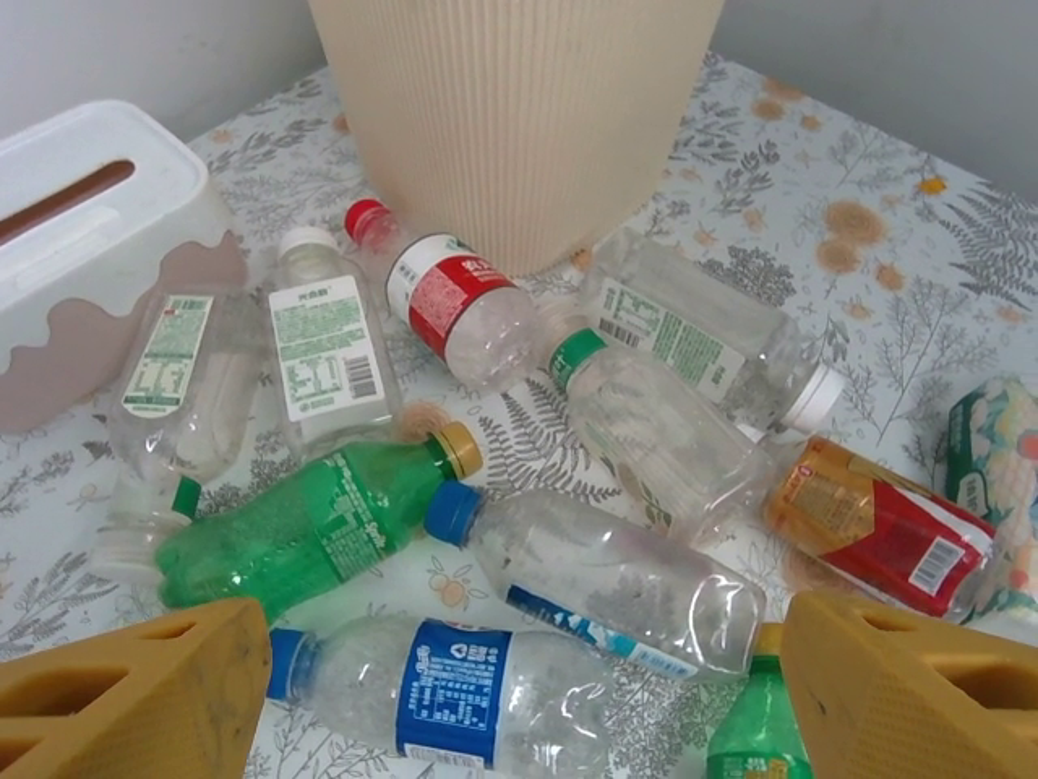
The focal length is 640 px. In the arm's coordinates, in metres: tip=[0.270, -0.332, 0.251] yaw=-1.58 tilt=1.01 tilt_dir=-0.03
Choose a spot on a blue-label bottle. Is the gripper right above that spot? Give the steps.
Blue-label bottle: at (471, 690)
Spot straight below the gripper: (514, 733)
Error right in the picture: about -0.017 m
Error up in the picture: about 0.015 m
Picture right, in the arm's axes = (cos(yaw), sin(yaw)) = (cos(-1.58), sin(-1.58)) = (-0.009, -1.000)
Picture up, in the arm's axes = (-sin(yaw), cos(yaw)) = (1.000, -0.009)
Move = error right * picture right + error up * picture up = -0.017 * (-0.009, -1.000) + 0.015 * (1.000, -0.009) = (0.015, 0.017) m
Goal = tip + move = (0.270, -0.332) + (0.015, 0.017) = (0.285, -0.315) m
Distance to move = sqrt(0.015^2 + 0.017^2) = 0.023 m
Lined up (within 0.02 m)? 0.023 >= 0.02, so no
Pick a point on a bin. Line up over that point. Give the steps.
Bin: at (519, 114)
Spot straight below the gripper: (514, 733)
Error right in the picture: about 0.002 m
Error up in the picture: about 0.275 m
Picture right, in the arm's axes = (cos(yaw), sin(yaw)) = (cos(-1.58), sin(-1.58)) = (-0.009, -1.000)
Picture up, in the arm's axes = (-sin(yaw), cos(yaw)) = (1.000, -0.009)
Move = error right * picture right + error up * picture up = 0.002 * (-0.009, -1.000) + 0.275 * (1.000, -0.009) = (0.275, -0.004) m
Goal = tip + move = (0.270, -0.332) + (0.275, -0.004) = (0.545, -0.336) m
Distance to move = sqrt(0.275^2 + (-0.004)^2) = 0.275 m
Lined up already (within 0.02 m)? 0.275 >= 0.02, so no
